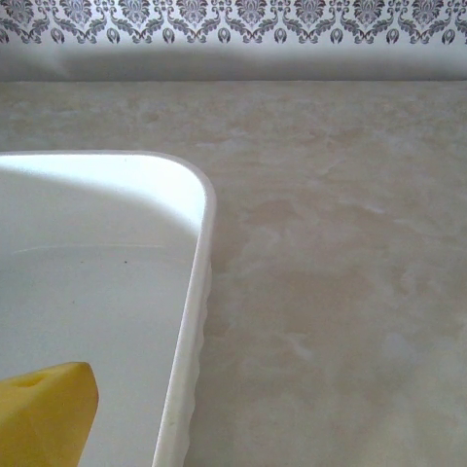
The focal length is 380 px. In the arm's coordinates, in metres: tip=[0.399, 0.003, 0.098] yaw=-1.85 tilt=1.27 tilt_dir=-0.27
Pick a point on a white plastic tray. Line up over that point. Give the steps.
White plastic tray: pixel (190, 293)
Where the gripper would land: below the image
Error right in the image ≈ -0.034 m
Error up in the image ≈ 0.043 m
Image right, in the arm's axes = (cos(yaw), sin(yaw)) = (cos(-1.85), sin(-1.85)) = (-0.276, -0.961)
Image up, in the arm's axes = (-sin(yaw), cos(yaw)) = (0.961, -0.276)
Move = error right × image right + error up × image up = -0.034 × (-0.276, -0.961) + 0.043 × (0.961, -0.276) = (0.051, 0.021) m
Goal = tip + move = (0.399, 0.003) + (0.051, 0.021) = (0.450, 0.024) m
Length of the move = √(0.051² + 0.021²) = 0.055 m
Lined up already (within 0.02 m)? 0.055 ≥ 0.02, so no
